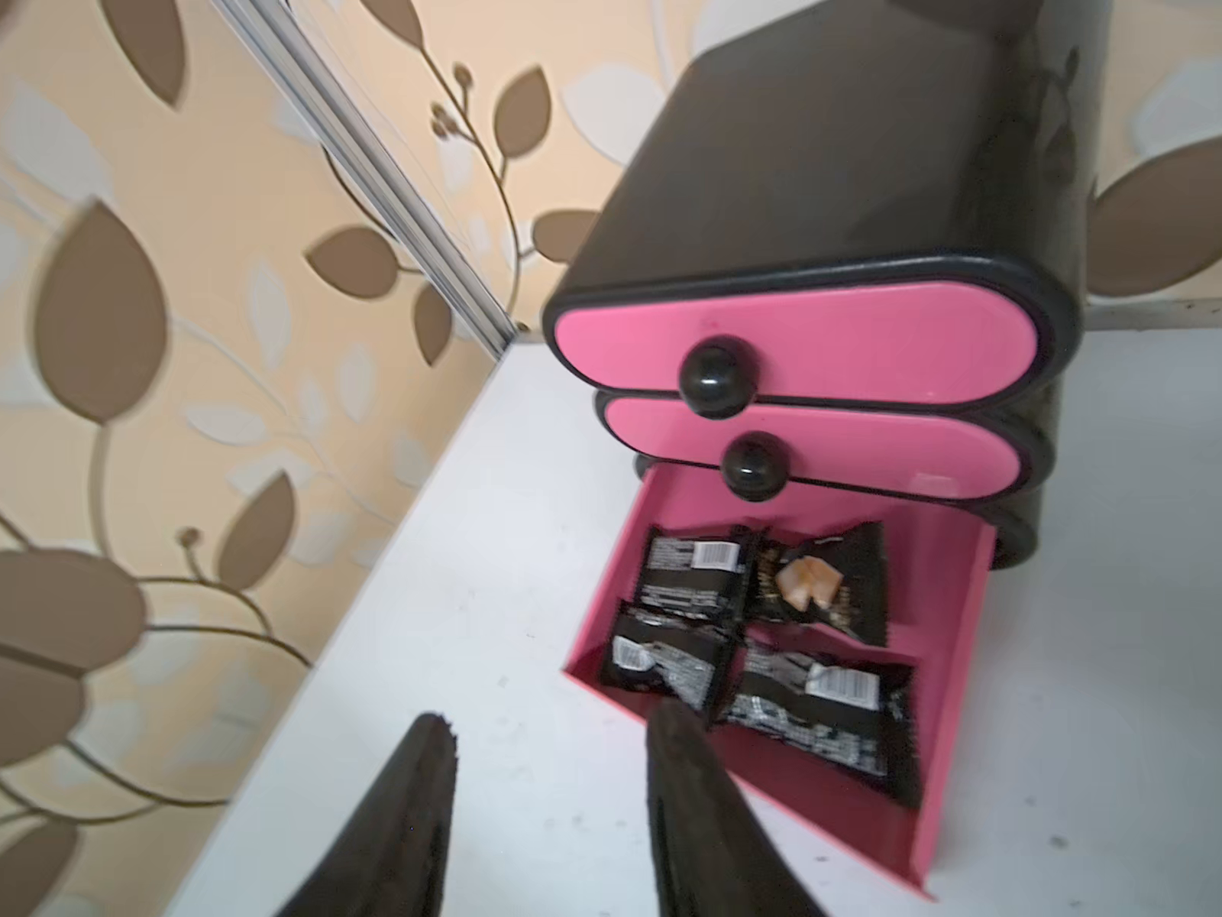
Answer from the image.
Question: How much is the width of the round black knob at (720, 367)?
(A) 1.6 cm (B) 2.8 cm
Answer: B

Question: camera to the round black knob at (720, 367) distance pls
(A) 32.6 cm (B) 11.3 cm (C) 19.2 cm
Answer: C

